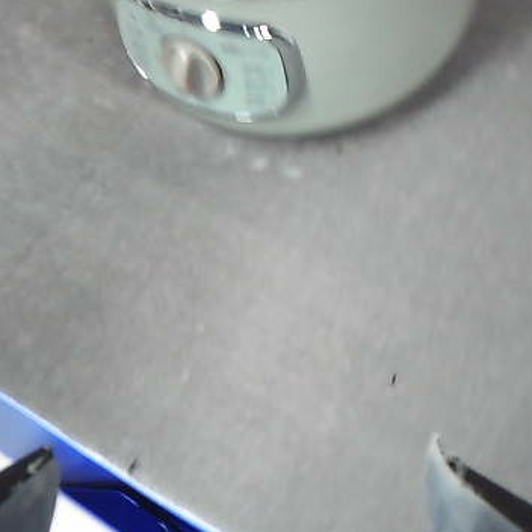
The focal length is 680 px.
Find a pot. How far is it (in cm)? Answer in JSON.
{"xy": [361, 50], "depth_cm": 37.7}
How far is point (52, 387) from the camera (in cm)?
42.4
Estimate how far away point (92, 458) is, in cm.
40.6
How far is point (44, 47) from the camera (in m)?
0.52
